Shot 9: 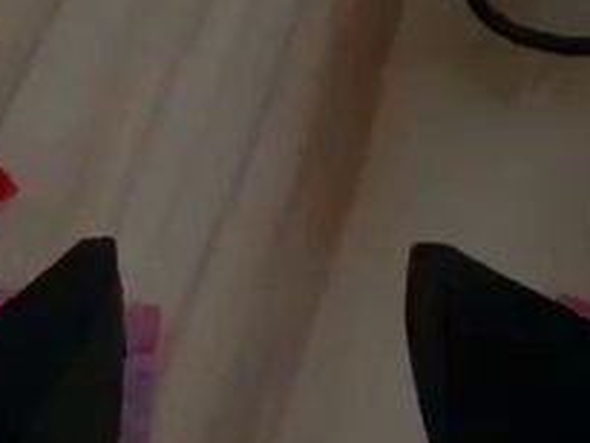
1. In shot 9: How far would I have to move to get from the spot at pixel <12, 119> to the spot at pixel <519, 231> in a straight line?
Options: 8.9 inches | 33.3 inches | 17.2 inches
8.9 inches
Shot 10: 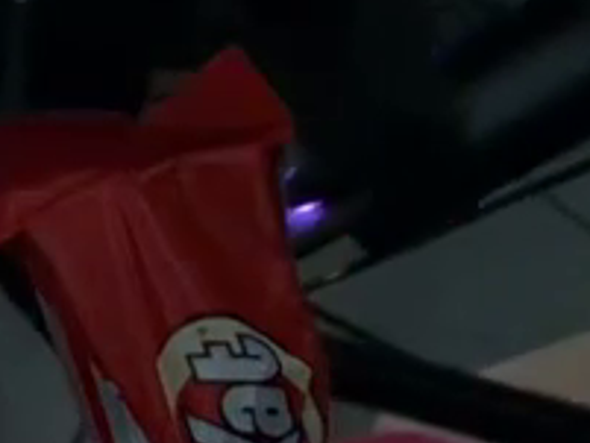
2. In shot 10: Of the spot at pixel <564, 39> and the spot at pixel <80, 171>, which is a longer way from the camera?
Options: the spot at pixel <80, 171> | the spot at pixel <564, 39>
the spot at pixel <564, 39>
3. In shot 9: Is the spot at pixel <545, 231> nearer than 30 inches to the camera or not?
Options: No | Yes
Yes
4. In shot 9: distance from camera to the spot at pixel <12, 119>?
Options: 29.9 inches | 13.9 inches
13.9 inches
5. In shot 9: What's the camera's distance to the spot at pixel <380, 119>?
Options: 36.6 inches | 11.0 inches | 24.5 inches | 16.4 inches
16.4 inches
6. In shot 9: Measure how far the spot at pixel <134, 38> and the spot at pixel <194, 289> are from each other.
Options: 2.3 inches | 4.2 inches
4.2 inches
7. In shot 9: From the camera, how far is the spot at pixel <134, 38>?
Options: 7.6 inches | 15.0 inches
15.0 inches
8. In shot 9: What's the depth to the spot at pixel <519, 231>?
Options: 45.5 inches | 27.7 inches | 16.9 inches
16.9 inches
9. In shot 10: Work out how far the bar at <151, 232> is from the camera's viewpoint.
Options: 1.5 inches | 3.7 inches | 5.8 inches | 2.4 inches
3.7 inches
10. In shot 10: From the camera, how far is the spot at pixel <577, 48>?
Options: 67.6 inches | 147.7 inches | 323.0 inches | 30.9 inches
30.9 inches
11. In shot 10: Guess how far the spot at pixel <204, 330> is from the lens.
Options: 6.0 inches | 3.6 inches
3.6 inches
